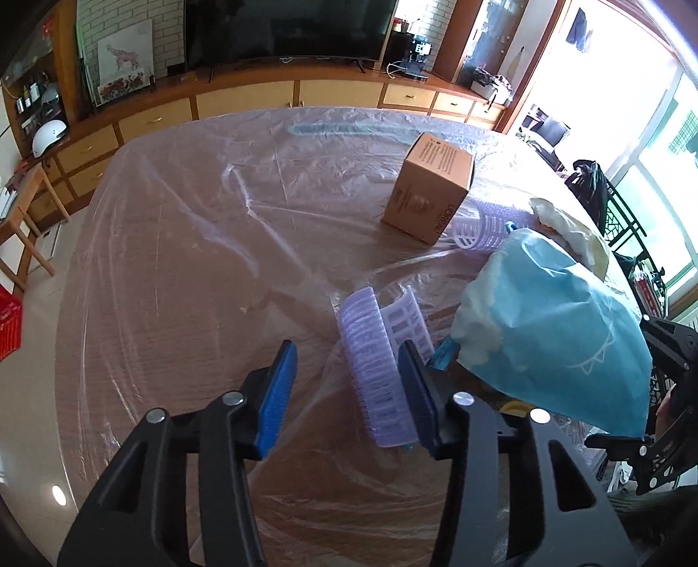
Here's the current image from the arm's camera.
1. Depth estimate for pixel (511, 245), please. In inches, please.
4.5
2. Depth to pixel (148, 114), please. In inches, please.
34.5
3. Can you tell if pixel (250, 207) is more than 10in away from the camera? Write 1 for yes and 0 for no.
0
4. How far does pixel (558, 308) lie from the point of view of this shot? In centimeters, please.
8.8
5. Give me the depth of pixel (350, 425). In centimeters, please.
12.2
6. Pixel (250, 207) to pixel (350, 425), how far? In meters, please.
0.157
